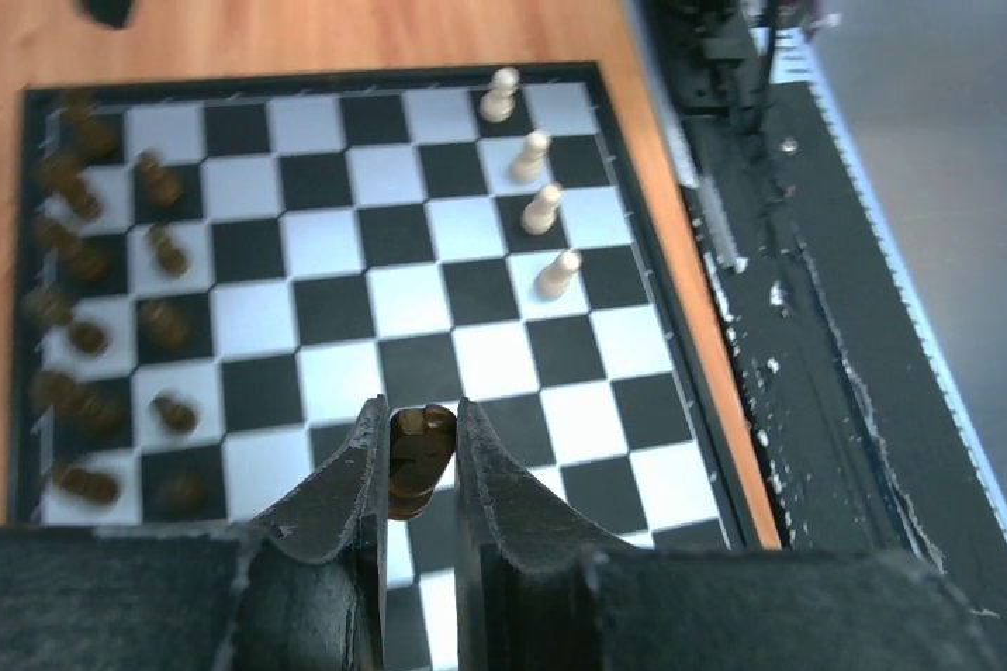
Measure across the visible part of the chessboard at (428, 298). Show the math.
Physical size ≈ 31.6 cm
Opposite edges: (18, 285), (679, 307)
Apparent size = √((679 − 18)² + (307 − 285)²) = 661 px
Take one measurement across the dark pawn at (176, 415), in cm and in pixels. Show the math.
Physical size ≈ 2.1 cm
Opposite edges: (157, 396), (192, 431)
Apparent size = √((192 − 157)² + (431 − 396)²) = 49 px
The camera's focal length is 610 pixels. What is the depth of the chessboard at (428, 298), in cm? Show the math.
Distance from the camera = focal length × physical size ÷ apparent size = 610 × 31.6 ÷ 661 = 29.2 cm
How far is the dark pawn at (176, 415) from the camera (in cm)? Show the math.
Distance from the camera = focal length × physical size ÷ apparent size = 610 × 2.1 ÷ 49 = 26.1 cm
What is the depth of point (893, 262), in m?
0.37
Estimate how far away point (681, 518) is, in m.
0.28
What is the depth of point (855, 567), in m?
0.03
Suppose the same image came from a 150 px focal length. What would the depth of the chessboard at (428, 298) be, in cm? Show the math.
Distance from the camera = focal length × physical size ÷ apparent size = 150 × 31.6 ÷ 661 = 7.2 cm
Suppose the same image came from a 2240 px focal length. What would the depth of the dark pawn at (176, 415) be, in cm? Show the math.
Distance from the camera = focal length × physical size ÷ apparent size = 2240 × 2.1 ÷ 49 = 96.0 cm
